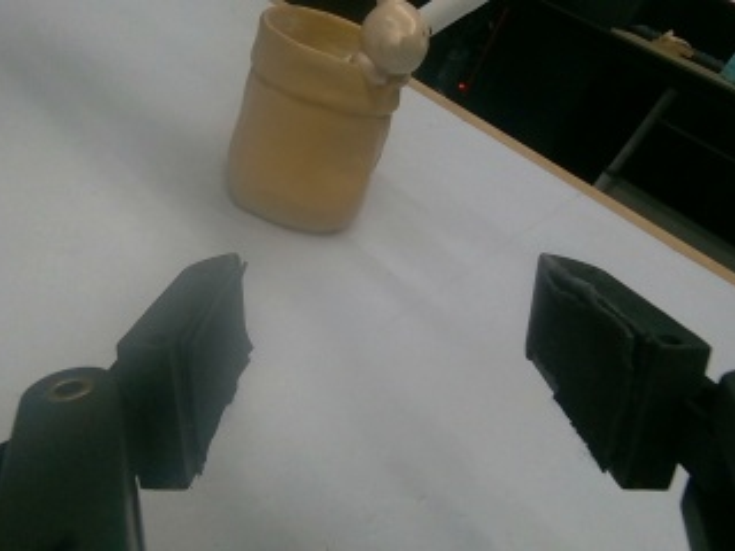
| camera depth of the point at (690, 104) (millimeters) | 1374 |
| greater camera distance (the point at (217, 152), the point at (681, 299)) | point at (681, 299) |
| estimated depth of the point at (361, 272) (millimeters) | 225 |
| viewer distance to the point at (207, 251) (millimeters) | 200 |
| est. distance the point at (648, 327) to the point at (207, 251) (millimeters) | 166 |
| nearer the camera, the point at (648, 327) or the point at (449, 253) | point at (648, 327) |
